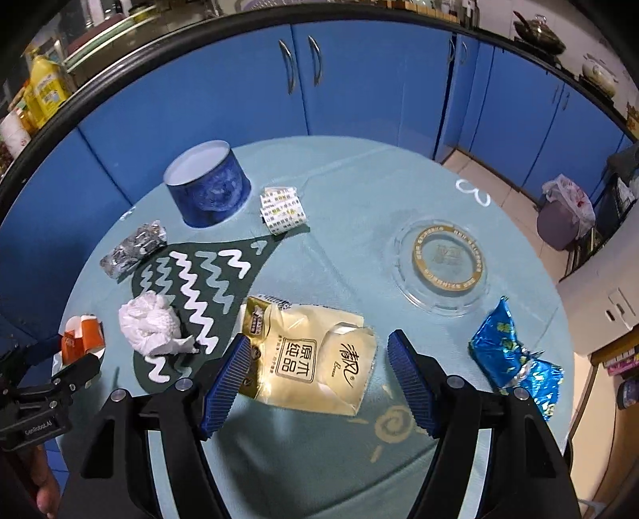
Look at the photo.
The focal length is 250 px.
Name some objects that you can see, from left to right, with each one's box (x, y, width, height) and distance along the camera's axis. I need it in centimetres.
1. crumpled white tissue: [119, 291, 79, 66], 14.0 cm
2. blue cylindrical container: [163, 141, 88, 87], 18.2 cm
3. gold tissue package: [238, 295, 139, 121], 12.2 cm
4. crumpled printed paper: [260, 187, 47, 48], 18.0 cm
5. clear plastic lid: [389, 220, 99, 96], 16.6 cm

